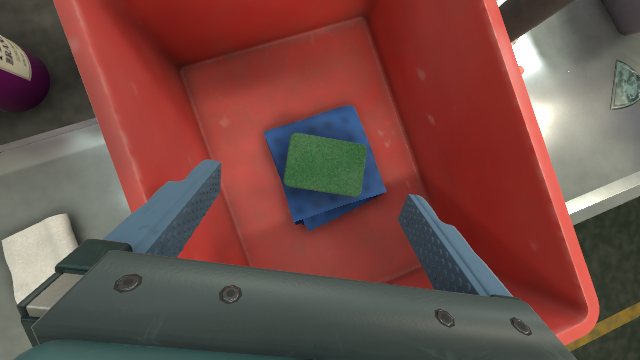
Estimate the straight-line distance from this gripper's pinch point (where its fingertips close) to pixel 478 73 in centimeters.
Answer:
18.6

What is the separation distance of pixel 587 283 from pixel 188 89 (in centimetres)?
45.6

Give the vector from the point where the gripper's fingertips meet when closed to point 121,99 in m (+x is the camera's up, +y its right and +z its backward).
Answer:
(0.063, -0.134, -0.021)

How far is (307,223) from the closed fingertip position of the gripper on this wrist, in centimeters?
19.6

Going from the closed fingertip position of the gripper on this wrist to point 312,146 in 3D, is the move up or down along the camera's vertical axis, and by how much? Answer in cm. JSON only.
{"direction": "up", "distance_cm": 4.7}

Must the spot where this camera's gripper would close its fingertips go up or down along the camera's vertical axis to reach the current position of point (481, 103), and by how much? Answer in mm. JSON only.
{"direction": "up", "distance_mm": 76}

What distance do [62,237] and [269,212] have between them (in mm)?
244

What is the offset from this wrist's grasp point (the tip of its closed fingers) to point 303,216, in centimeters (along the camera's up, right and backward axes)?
(-4.1, -1.9, -18.4)

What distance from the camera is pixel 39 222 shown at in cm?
30.5

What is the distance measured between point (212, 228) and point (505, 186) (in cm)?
28.4

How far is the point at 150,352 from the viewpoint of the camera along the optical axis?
0.042m

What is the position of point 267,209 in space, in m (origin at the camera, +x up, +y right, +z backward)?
(-0.040, -0.071, -0.344)

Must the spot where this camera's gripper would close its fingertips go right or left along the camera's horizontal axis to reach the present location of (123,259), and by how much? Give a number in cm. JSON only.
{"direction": "left", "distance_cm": 4.2}

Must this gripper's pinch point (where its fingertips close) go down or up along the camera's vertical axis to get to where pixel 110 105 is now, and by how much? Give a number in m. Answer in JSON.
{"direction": "up", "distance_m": 0.055}

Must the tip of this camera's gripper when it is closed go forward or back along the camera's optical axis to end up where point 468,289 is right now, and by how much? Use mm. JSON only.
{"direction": "back", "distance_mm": 59}

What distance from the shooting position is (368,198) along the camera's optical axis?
352 millimetres

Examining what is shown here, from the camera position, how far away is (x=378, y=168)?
1.195ft

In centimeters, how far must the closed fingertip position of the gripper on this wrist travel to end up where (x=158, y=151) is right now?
13.7

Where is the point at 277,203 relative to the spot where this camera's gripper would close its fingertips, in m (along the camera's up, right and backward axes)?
(-0.024, -0.055, -0.193)

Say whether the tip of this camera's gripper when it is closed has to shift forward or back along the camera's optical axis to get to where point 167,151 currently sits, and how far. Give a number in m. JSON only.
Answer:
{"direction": "forward", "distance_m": 0.064}
